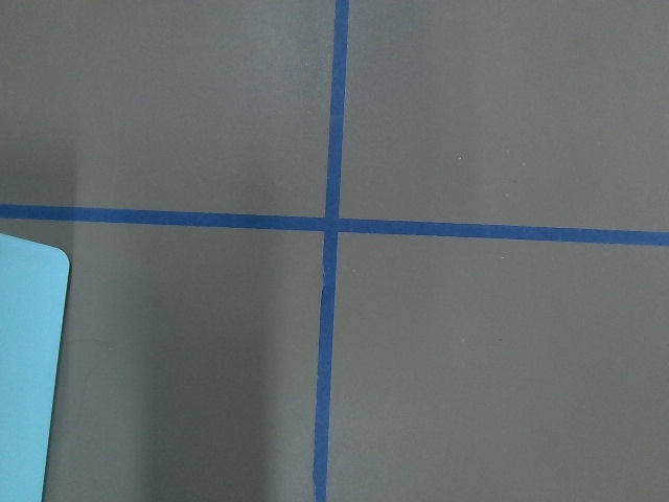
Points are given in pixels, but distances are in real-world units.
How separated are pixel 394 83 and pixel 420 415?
0.245m

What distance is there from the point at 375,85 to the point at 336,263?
136 mm

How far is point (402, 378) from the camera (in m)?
0.350

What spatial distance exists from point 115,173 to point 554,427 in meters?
0.370

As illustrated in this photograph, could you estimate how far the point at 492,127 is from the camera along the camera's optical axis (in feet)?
1.177

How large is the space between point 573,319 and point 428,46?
22.9cm

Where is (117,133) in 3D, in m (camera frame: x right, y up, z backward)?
(-0.160, 0.086, -0.356)

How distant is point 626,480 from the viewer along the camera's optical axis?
34.8cm

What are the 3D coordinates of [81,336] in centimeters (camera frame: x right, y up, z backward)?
(-18.3, -6.3, -34.8)

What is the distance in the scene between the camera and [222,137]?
35.6cm

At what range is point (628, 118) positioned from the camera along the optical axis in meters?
0.360

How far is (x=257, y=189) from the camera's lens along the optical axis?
35.5 cm

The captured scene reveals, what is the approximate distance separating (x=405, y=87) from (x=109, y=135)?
22.2cm

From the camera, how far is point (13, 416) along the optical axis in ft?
0.967

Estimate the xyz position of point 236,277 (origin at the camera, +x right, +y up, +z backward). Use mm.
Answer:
(-71, -21, -352)

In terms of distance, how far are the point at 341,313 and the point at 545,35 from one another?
259mm

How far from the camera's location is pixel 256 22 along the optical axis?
0.361 metres

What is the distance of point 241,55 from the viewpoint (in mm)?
360
